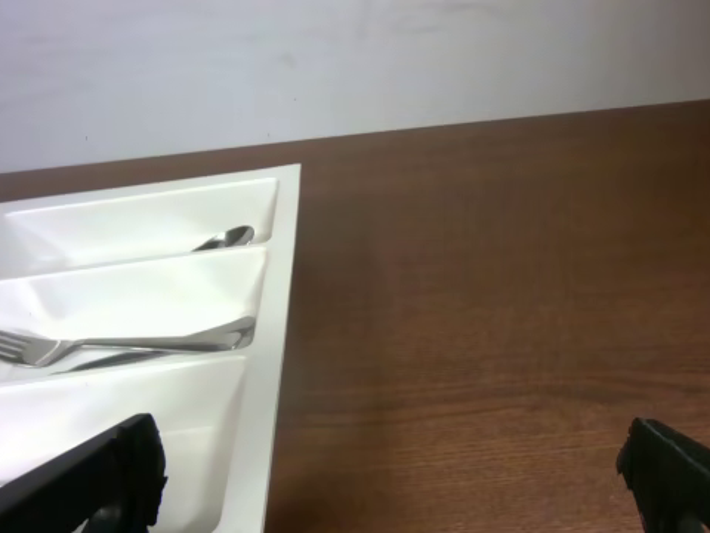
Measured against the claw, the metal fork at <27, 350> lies left.
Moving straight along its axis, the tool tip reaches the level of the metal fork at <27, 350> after 21.1 centimetres.
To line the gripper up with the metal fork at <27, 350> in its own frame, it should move 26.3 centimetres to the left and 12.6 centimetres down.
